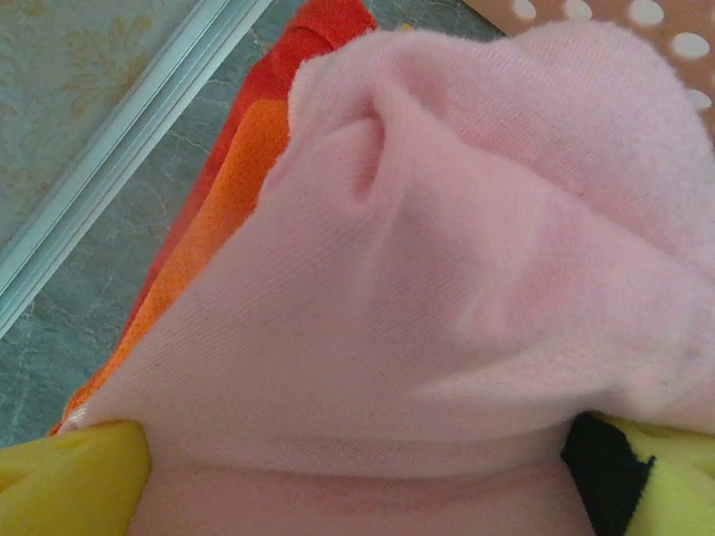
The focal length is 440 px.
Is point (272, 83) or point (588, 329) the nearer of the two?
point (588, 329)

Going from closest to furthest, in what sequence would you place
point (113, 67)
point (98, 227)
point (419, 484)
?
point (419, 484) < point (98, 227) < point (113, 67)

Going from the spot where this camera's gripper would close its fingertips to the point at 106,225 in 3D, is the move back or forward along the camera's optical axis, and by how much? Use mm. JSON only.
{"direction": "forward", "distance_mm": 89}

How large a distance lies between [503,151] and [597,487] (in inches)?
2.65

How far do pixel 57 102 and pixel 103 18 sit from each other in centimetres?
4.3

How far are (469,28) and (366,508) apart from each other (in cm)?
17.0

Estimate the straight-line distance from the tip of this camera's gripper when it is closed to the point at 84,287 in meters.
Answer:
0.146

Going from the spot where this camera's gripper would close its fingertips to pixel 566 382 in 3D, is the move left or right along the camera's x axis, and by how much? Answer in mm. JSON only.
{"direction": "right", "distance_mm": 31}

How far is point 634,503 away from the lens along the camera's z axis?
0.072 metres

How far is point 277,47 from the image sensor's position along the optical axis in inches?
3.93

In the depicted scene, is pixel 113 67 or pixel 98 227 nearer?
pixel 98 227

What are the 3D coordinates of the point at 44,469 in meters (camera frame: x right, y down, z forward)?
(-0.049, 0.032, 0.070)

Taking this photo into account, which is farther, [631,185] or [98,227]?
[98,227]

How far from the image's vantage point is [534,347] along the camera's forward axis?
0.206 feet

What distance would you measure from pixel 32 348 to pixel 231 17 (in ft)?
0.553

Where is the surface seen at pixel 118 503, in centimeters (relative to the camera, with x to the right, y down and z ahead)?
(-4.4, 4.4, 8.1)

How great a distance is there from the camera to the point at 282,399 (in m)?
0.073

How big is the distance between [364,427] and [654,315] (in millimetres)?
47

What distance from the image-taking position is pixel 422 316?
0.202 ft

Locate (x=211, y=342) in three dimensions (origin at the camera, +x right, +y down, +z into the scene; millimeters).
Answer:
(-22, 11, 68)

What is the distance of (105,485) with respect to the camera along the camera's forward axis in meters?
0.078

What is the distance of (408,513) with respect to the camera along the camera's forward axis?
0.081m

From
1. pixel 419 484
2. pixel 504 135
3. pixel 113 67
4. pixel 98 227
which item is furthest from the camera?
pixel 113 67

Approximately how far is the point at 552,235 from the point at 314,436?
5.1cm

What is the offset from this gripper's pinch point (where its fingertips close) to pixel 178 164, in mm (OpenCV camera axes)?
(-74, -78, 90)

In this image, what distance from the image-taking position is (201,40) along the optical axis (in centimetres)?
20.9

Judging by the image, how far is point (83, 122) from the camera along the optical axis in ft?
0.705
